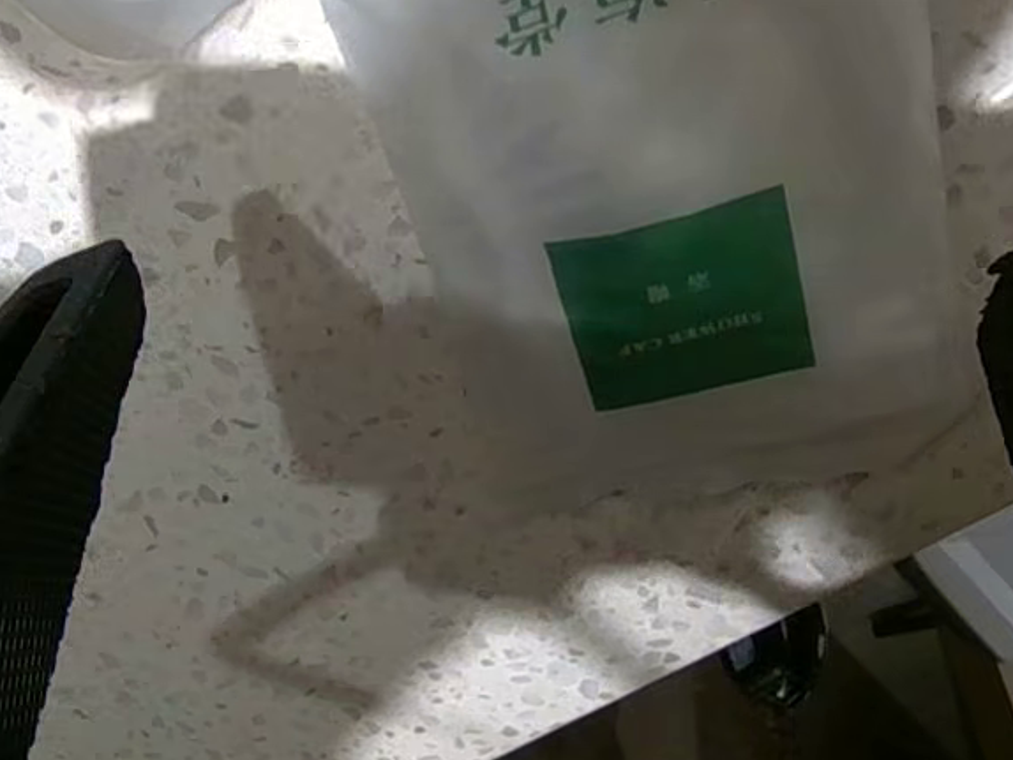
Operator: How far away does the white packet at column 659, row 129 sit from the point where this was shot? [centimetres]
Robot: 13.2
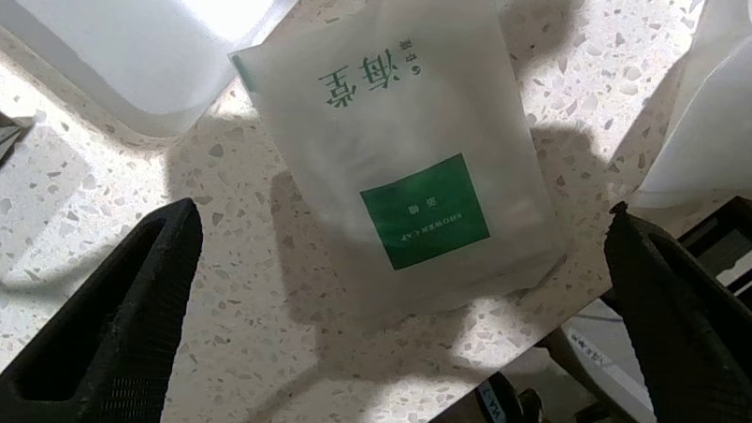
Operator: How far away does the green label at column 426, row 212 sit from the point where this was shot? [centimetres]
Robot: 16.9
